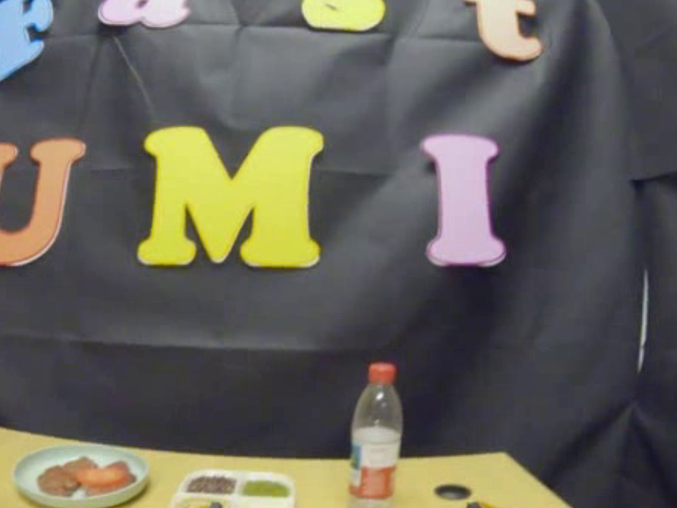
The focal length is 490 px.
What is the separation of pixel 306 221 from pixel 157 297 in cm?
34.2

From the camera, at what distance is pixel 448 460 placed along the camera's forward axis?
2.397 feet

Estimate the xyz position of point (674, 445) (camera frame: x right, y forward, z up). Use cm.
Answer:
(68.5, 73.7, -42.9)

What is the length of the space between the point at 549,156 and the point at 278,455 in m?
0.940

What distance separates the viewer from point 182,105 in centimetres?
96.5

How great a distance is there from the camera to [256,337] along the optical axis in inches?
36.44

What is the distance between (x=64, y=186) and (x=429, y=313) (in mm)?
838

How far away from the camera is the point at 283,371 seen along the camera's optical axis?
921 mm

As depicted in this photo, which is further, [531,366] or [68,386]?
[531,366]

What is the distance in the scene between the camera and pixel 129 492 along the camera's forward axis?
1.777 ft

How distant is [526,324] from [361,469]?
57.6 centimetres

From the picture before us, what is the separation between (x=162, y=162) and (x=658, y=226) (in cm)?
106.6

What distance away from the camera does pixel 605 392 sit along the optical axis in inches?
36.41

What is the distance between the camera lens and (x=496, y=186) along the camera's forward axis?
987 mm

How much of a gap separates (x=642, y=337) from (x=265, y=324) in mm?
824

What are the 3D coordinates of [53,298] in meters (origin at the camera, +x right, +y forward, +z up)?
(-0.597, 0.889, -0.092)

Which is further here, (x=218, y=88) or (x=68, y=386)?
(x=218, y=88)

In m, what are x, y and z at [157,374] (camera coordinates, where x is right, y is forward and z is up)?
(-0.362, 0.895, -0.266)

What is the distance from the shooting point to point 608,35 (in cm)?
100.3

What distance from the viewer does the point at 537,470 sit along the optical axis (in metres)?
0.930
